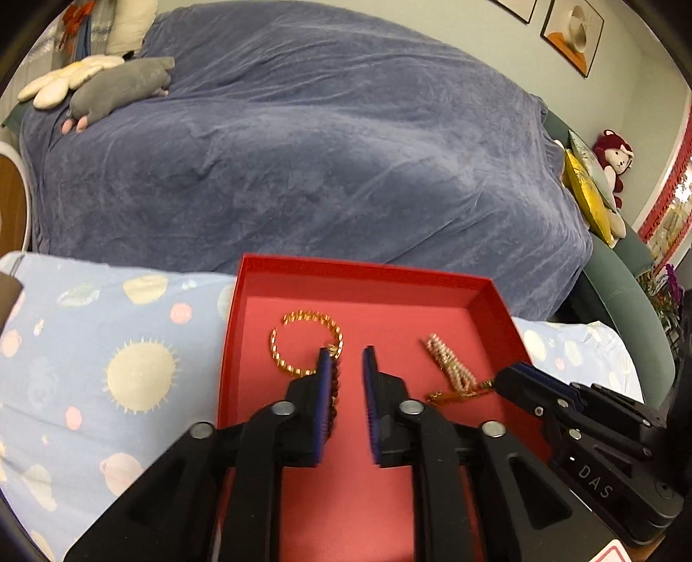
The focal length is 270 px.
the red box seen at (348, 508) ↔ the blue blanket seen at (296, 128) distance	68.2 cm
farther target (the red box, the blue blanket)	the blue blanket
